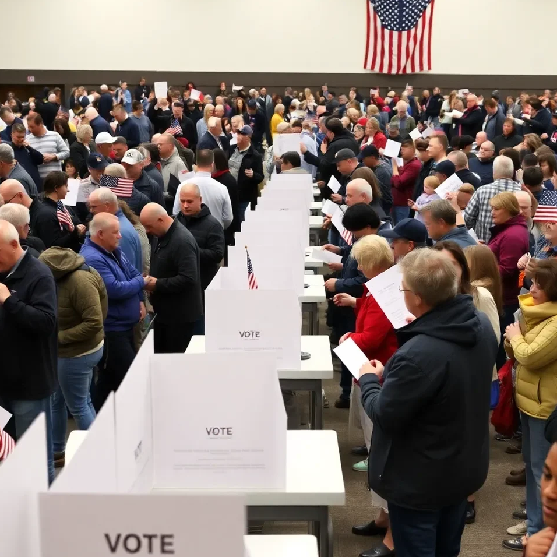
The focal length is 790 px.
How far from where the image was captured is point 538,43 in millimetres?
24110

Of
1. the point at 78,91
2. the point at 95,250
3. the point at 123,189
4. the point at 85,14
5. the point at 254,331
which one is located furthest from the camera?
the point at 85,14

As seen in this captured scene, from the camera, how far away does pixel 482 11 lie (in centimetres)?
2385

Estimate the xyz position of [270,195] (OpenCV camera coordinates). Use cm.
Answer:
(-9, -84, 806)

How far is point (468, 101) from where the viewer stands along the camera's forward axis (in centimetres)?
1347

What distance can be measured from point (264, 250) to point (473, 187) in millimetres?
2931

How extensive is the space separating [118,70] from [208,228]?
1951cm

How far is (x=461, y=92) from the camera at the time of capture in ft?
58.4

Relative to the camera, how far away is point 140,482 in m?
2.54

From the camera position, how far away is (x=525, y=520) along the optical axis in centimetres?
446

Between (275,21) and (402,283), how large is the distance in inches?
889

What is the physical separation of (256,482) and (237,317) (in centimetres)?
125

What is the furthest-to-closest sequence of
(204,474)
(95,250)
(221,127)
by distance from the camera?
(221,127), (95,250), (204,474)

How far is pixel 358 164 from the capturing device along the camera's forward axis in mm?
8573

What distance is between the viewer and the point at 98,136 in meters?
8.17

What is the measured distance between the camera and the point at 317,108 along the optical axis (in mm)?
15776

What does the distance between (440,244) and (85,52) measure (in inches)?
889

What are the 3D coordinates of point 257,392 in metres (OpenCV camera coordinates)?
(-0.07, 0.37, 2.58)

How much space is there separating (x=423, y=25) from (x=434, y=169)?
17.1m

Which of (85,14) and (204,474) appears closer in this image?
(204,474)

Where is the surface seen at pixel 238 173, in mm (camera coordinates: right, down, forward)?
(-501, -1302, 9830)

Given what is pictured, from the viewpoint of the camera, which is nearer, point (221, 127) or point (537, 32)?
point (221, 127)

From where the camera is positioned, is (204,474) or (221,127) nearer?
(204,474)
